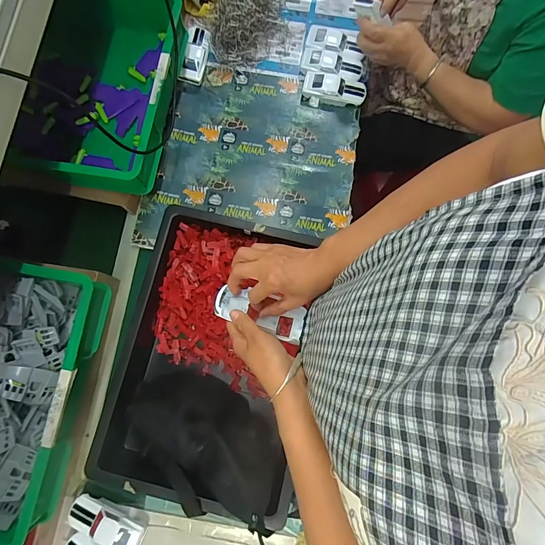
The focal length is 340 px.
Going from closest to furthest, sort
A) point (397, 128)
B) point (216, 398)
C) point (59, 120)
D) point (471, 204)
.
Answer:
point (471, 204) < point (216, 398) < point (59, 120) < point (397, 128)

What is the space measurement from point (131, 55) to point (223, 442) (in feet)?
2.379

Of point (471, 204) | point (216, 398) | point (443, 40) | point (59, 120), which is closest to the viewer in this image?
point (471, 204)

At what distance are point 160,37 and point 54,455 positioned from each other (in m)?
0.751

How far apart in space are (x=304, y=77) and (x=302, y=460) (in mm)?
722

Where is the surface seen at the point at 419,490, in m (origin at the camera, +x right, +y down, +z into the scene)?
(0.070, 0.104, 0.166)

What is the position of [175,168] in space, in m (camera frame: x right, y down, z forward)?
(-0.196, -0.211, 0.693)

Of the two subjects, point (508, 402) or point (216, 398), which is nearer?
point (508, 402)

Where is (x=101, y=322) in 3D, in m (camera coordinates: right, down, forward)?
(-0.274, 0.080, 0.549)

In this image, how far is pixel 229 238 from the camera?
609mm

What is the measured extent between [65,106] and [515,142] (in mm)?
713

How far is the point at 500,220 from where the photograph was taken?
0.193 meters

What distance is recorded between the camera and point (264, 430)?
0.581 m

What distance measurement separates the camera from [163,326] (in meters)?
0.631

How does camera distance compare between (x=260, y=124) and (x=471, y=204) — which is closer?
(x=471, y=204)

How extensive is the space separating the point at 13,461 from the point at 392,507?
0.515m

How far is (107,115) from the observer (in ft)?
2.124

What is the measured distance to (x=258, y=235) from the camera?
0.609 metres

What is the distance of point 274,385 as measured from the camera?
15.19 inches

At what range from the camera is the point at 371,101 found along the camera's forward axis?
952 millimetres

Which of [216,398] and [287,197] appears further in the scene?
[287,197]

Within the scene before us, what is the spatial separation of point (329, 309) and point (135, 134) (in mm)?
515

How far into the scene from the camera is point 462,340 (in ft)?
0.533
